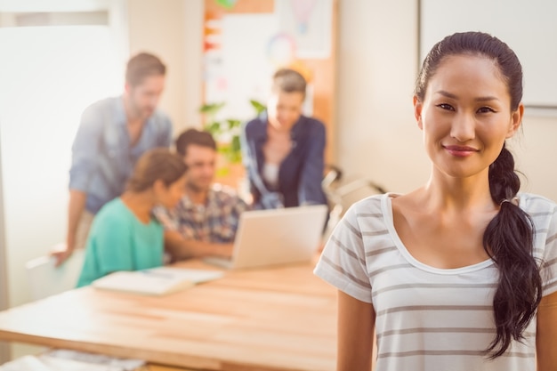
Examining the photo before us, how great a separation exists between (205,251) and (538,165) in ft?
5.52

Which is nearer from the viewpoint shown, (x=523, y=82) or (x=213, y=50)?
(x=523, y=82)

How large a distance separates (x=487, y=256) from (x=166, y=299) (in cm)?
142

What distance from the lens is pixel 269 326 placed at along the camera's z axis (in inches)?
88.0

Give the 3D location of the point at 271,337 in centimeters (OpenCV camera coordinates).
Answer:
(-2, 40, 213)

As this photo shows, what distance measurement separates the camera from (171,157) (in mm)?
3170

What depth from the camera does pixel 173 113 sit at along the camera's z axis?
4.21m

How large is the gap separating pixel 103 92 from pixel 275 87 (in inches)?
31.8

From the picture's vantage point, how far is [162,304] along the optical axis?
2.49 metres

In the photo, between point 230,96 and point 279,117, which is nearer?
point 279,117

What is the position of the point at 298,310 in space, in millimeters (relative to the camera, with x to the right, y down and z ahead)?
(60, 376, 2426)

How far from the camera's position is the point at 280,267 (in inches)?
119

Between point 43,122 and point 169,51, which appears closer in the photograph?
point 43,122

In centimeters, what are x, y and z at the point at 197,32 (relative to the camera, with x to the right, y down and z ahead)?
(-42, -80, 420)

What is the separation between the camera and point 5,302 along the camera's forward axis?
3.15 meters

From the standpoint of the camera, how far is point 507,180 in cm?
144

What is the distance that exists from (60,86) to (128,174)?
0.47 meters

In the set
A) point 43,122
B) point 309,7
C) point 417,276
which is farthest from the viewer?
point 309,7

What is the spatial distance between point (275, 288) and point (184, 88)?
185 centimetres

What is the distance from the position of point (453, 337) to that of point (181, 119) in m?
3.12

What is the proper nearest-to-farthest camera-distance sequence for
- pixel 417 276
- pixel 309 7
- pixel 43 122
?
pixel 417 276 < pixel 43 122 < pixel 309 7

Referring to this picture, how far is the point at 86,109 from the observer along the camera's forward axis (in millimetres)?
3479

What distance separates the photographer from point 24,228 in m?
3.24
